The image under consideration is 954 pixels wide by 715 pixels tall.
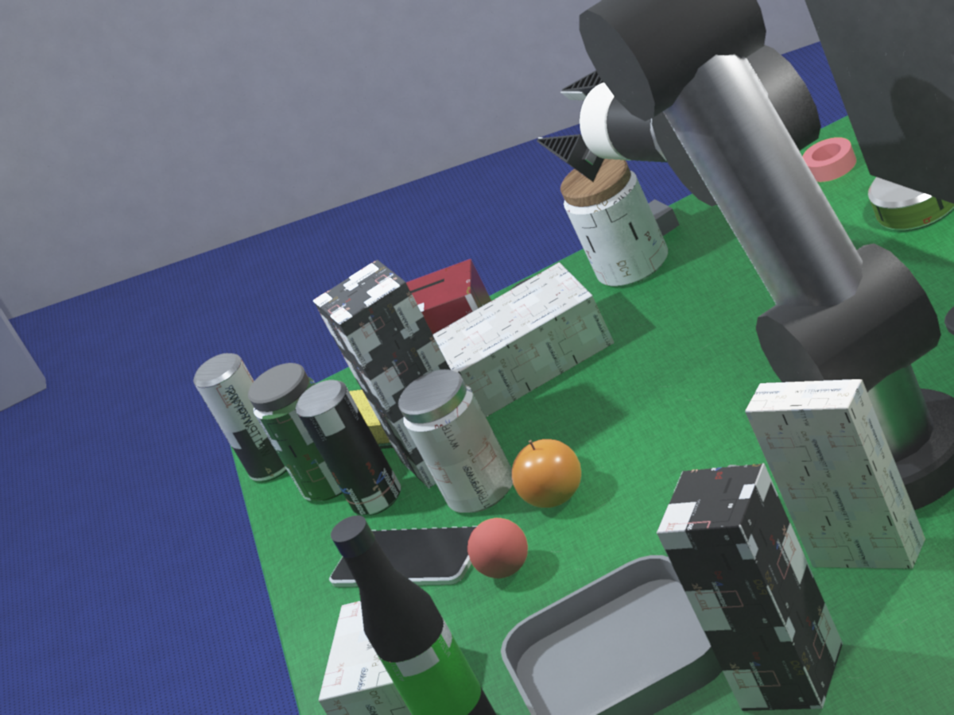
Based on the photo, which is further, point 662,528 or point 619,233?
point 619,233

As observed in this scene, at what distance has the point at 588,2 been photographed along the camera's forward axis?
4.62m

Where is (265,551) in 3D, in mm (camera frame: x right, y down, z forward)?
(-207, 191, 2165)

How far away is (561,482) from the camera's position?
199.4cm

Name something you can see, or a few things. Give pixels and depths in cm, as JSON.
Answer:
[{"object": "tray", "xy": [612, 646], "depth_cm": 182.9}, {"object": "can", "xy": [238, 415], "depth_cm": 222.2}]

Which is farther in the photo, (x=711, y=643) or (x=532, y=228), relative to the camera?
(x=532, y=228)

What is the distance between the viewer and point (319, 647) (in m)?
2.00

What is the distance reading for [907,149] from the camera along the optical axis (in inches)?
79.83

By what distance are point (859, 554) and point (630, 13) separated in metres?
0.47

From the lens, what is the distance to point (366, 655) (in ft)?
6.04

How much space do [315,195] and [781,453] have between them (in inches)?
129.03

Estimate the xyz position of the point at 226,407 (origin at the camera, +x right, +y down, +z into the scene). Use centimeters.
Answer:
(-25.1, 5.1, 221.7)

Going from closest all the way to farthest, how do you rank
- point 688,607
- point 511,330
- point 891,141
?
1. point 688,607
2. point 891,141
3. point 511,330

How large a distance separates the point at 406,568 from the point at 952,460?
0.52 m

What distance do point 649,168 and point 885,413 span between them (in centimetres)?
273.2

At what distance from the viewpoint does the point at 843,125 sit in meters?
2.38

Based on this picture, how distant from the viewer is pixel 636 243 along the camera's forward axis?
7.419 feet

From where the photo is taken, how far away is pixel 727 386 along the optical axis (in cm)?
207.0
